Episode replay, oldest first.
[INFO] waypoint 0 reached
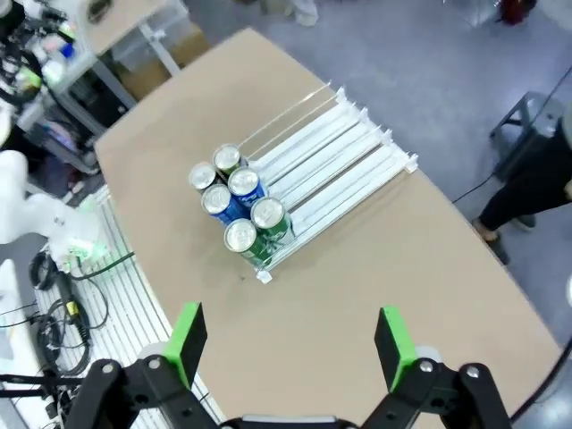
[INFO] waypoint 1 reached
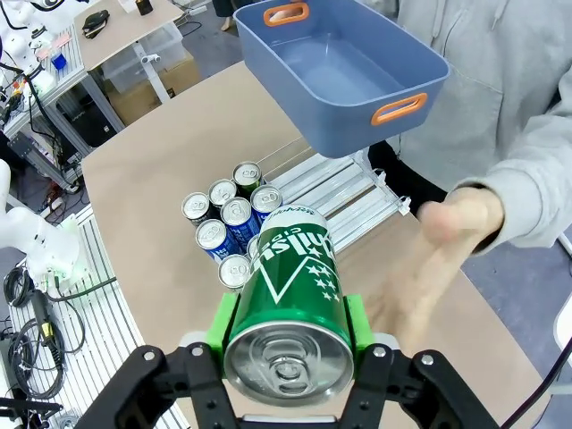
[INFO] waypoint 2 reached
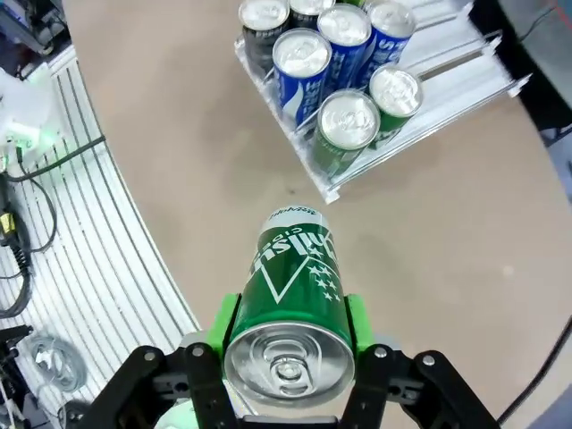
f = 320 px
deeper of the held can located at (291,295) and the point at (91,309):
the point at (91,309)
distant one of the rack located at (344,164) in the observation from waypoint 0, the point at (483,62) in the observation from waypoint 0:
the point at (483,62) in the observation from waypoint 0
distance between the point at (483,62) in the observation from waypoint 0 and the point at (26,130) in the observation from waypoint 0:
284.4 centimeters
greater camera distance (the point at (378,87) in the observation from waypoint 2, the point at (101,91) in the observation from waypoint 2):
the point at (101,91) in the observation from waypoint 2
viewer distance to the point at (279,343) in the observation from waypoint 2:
10.3 centimeters
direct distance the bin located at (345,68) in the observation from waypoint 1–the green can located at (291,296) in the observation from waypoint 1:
42.2 centimeters
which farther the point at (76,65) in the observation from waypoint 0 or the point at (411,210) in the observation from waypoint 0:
the point at (76,65) in the observation from waypoint 0
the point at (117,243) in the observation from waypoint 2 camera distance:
53.1 centimeters
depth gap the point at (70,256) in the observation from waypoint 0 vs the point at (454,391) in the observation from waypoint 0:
73.6 centimeters
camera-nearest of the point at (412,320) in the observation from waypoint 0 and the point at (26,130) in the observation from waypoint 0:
the point at (412,320) in the observation from waypoint 0
